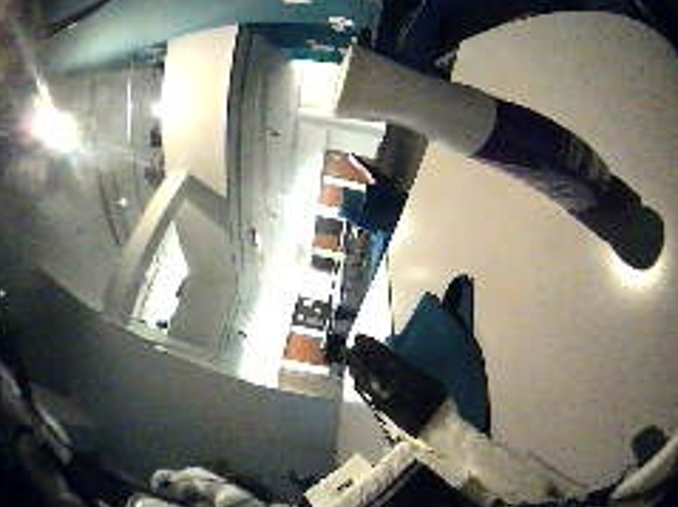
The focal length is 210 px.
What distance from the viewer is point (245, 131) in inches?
147.19

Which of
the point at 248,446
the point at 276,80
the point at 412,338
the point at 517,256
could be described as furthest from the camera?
the point at 276,80

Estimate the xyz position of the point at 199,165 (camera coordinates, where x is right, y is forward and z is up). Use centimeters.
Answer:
(-259.2, 341.9, 165.0)

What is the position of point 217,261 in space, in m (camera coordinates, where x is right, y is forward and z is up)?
(-2.658, 4.308, -0.171)

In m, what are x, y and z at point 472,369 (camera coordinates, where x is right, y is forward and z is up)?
(0.182, 0.238, -0.159)

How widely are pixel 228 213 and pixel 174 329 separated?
273.4 centimetres

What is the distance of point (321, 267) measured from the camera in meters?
6.361

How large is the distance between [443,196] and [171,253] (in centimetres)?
582.3

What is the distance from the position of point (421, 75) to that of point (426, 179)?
0.590 metres

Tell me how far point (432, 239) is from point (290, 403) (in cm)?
217.2

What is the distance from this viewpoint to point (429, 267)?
1.649ft

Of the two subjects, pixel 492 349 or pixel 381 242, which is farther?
pixel 381 242

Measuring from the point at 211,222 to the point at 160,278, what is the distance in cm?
214.4

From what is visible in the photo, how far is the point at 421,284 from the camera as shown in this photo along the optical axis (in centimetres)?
53.2

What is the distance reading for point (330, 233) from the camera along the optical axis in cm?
630.1

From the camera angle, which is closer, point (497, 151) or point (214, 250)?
point (497, 151)

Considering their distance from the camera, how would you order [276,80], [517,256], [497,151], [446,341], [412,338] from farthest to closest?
1. [276,80]
2. [412,338]
3. [446,341]
4. [517,256]
5. [497,151]

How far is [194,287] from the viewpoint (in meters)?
4.239

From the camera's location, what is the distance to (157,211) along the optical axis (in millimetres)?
2910

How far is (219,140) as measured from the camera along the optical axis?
310.7 cm

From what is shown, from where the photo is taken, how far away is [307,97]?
4.451m

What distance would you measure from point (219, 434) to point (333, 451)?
1.154m

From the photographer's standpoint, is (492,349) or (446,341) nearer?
(492,349)
